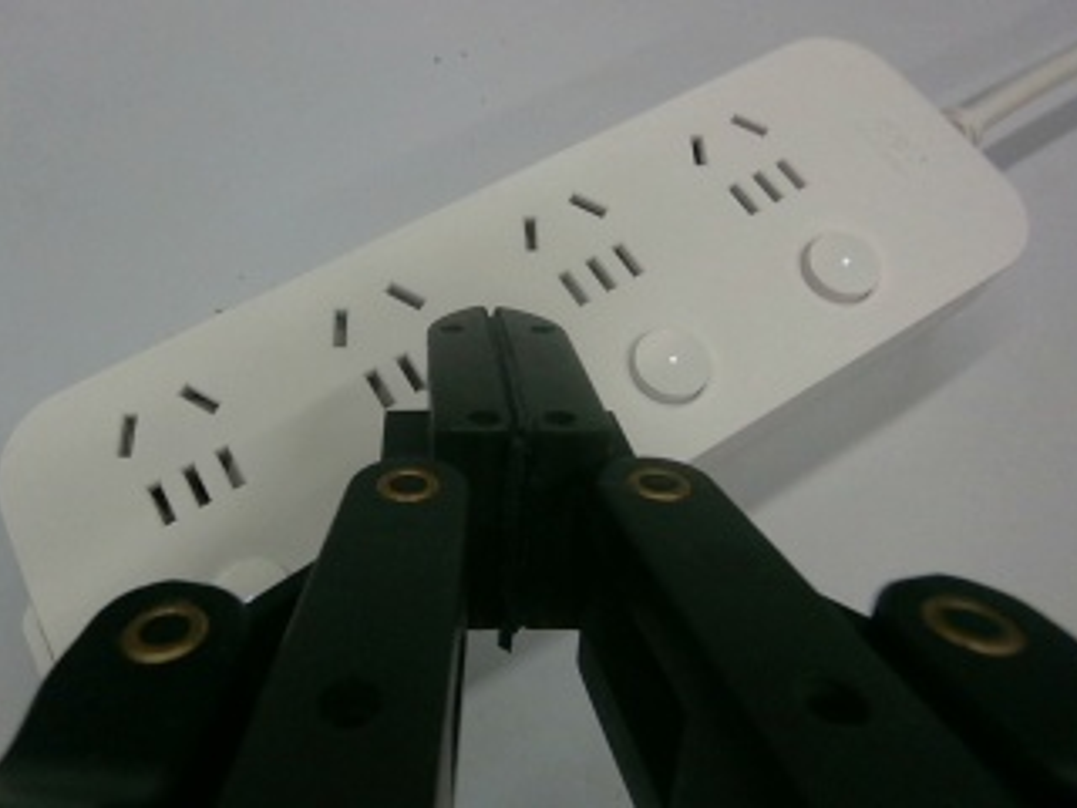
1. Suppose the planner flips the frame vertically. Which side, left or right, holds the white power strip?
right
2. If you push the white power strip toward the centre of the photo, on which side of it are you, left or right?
right
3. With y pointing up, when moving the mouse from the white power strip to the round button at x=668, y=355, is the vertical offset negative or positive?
negative
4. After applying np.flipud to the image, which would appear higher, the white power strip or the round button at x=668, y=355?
the round button
